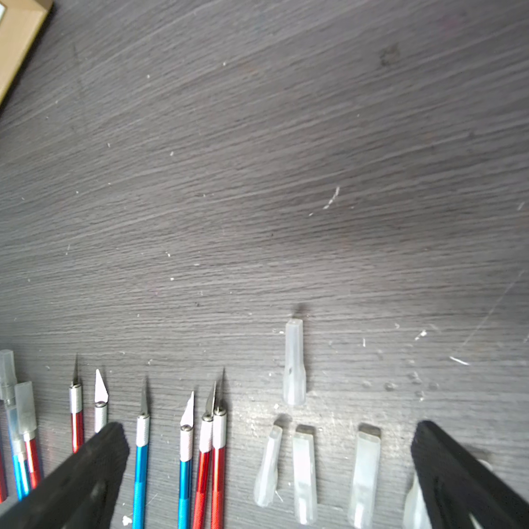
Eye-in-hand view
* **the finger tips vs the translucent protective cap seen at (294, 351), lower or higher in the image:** lower
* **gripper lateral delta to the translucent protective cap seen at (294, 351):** 0.8 centimetres right
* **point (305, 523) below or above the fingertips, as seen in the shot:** below
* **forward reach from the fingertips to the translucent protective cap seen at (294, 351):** 5.6 centimetres
